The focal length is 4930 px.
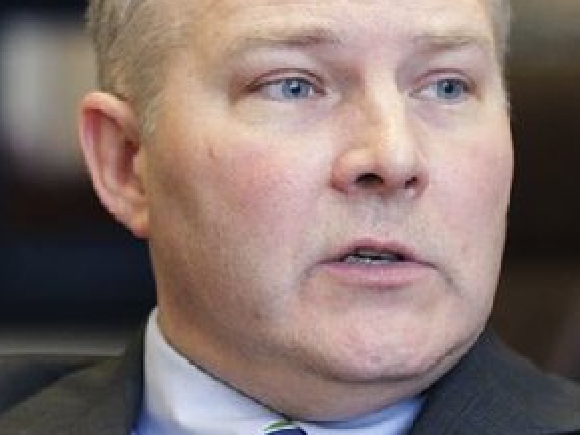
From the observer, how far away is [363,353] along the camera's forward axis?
390 cm

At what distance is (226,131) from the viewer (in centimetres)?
405

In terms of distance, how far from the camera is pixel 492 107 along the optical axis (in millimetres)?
4116

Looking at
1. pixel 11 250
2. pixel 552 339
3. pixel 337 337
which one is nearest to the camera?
pixel 337 337

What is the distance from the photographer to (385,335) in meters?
3.91

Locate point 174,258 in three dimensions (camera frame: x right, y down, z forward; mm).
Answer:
(-98, 35, 4160)

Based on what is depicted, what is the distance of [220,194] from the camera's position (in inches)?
159

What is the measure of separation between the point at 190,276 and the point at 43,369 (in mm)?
387

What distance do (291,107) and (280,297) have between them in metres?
0.16

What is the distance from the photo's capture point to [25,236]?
1022cm

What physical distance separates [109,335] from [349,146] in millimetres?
6398

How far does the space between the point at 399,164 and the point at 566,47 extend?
20.6 feet

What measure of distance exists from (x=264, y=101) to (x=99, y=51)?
1.33 ft

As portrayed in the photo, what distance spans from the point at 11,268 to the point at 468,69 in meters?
6.20

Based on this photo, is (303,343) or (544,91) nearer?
(303,343)

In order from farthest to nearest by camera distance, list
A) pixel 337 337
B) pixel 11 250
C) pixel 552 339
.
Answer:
1. pixel 11 250
2. pixel 552 339
3. pixel 337 337

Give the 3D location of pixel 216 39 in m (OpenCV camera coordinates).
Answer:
(-0.06, -0.15, 4.09)

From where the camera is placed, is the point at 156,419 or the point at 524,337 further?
the point at 524,337

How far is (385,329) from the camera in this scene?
3.91 metres

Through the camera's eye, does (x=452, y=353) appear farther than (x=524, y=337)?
No

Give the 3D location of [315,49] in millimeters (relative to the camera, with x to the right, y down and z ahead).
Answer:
(20, -136, 3983)

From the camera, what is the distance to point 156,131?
13.8 feet

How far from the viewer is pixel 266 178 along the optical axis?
3960mm
